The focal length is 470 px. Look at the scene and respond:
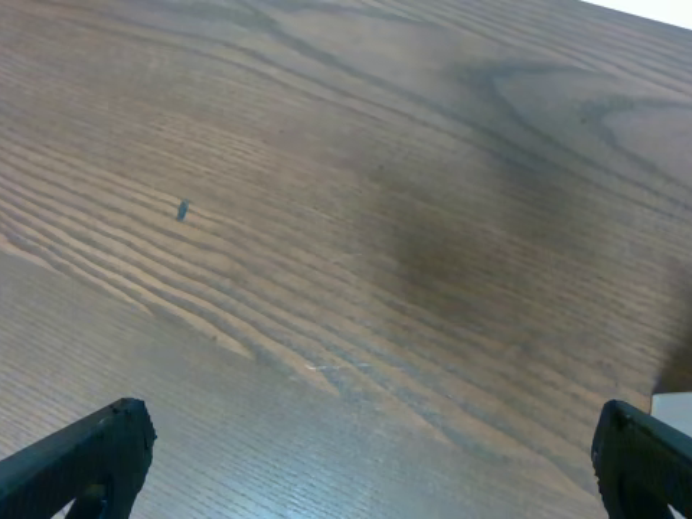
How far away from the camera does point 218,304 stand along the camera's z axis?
0.313 meters

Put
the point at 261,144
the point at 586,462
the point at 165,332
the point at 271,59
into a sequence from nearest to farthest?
the point at 586,462
the point at 165,332
the point at 261,144
the point at 271,59

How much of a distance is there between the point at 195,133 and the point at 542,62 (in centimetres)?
26.9

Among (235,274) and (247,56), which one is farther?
(247,56)

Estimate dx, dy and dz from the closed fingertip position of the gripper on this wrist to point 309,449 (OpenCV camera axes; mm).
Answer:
(-25, 80, 185)

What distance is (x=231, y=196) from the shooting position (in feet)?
1.105

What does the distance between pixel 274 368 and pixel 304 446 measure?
1.99 inches

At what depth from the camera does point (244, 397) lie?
0.962 ft

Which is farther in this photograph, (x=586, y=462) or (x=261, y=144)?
(x=261, y=144)

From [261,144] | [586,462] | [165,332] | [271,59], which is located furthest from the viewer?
[271,59]

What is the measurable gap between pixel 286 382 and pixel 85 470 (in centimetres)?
21.9

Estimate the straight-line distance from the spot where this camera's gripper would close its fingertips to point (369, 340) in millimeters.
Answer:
203

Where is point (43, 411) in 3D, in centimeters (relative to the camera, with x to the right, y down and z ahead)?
(-19.1, 9.6, 30.1)

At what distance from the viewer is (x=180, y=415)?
293mm

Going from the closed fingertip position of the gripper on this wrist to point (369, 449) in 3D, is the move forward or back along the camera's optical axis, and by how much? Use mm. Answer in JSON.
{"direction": "forward", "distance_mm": 182}

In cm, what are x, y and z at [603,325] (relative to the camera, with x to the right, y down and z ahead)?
(16.2, 4.1, 28.7)

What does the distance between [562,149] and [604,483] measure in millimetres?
284

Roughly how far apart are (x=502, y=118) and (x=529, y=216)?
79 mm

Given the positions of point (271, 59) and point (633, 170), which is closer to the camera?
point (633, 170)

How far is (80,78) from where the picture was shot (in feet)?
1.251

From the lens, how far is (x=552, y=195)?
31.6cm

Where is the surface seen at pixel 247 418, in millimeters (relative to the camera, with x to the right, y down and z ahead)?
(-60, 98, 289)

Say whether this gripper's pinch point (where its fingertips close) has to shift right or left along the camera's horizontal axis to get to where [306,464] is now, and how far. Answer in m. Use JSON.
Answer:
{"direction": "left", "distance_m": 0.026}

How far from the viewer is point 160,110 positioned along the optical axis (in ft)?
1.197

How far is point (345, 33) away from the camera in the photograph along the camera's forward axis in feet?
1.224

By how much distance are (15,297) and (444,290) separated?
0.292 m

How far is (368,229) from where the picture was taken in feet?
1.050
